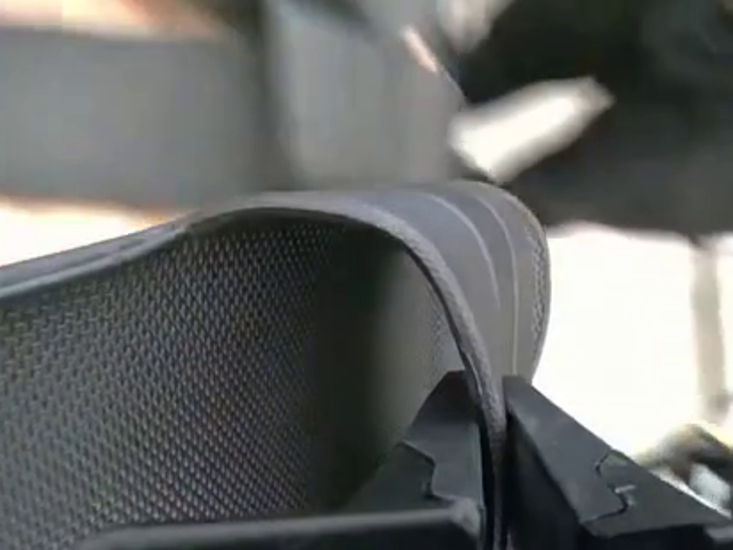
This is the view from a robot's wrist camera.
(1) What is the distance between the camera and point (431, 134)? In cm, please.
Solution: 36.7 centimetres.
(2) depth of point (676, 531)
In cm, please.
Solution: 3.8 centimetres.
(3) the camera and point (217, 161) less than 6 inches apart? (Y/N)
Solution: N.
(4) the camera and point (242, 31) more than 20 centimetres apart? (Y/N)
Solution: Y.
